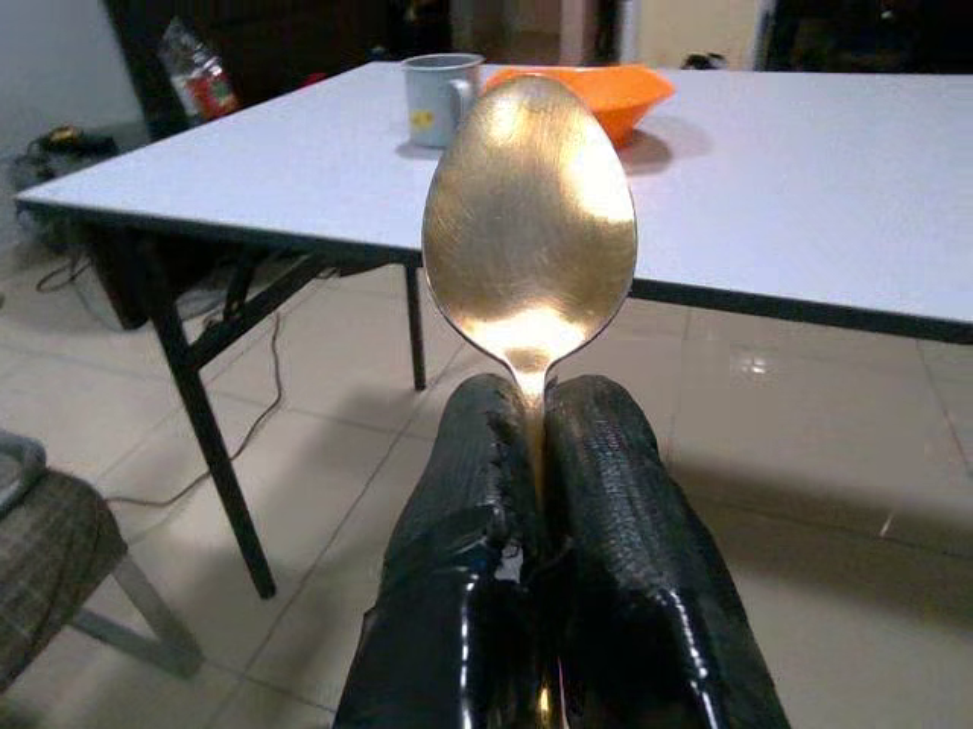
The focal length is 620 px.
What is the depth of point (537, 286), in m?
0.114
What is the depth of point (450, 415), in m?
0.084
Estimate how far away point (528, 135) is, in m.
0.119
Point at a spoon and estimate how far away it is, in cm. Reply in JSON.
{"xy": [528, 228], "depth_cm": 11.4}
